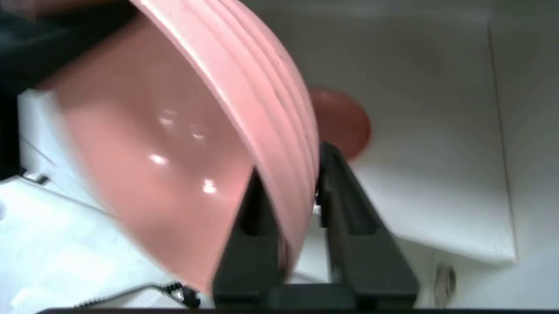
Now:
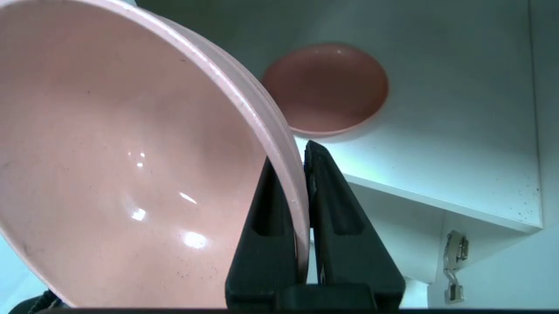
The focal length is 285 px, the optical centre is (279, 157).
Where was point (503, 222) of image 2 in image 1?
[481, 258]
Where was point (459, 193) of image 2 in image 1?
[440, 230]
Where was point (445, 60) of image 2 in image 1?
[422, 106]
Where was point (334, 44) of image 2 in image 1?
[322, 91]
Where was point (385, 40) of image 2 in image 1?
[368, 87]
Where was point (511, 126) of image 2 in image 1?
[483, 166]
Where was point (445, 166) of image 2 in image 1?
[426, 204]
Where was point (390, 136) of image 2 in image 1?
[375, 176]
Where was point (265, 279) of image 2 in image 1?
on the gripper
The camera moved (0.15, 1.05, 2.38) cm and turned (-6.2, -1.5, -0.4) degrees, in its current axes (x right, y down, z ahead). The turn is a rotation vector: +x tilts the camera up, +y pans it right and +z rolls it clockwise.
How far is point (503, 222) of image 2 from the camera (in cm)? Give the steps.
Match in image 1: (481, 258)
Lens distortion: small
Corrected for the turn = (481, 258) rotated by (6.2, 1.5, 0.4) degrees = (485, 227)
Parallax in x = 485 − 503 = -18 px
Pixels from centre = 485 − 279 = 206 px
Depth = (focal length × move right − pixels from centre × move ahead) ÷ parallax = (285 × 0.15 − 206 × 2.38) ÷ (-18) = (42.75 − 490.28) ÷ (-18) = -447.53 ÷ (-18) = 24.9 cm
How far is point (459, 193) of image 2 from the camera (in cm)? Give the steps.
Match in image 1: (440, 230)
Lens distortion: small
Corrected for the turn = (440, 230) rotated by (6.2, 1.5, 0.4) degrees = (446, 200)
Parallax in x = 446 − 459 = -13 px
Pixels from centre = 446 − 279 = 167 px
Depth = (focal length × move right − pixels from centre × move ahead) ÷ parallax = (285 × 0.15 − 167 × 2.38) ÷ (-13) = (42.75 − 397.46) ÷ (-13) = -354.71 ÷ (-13) = 27.3 cm
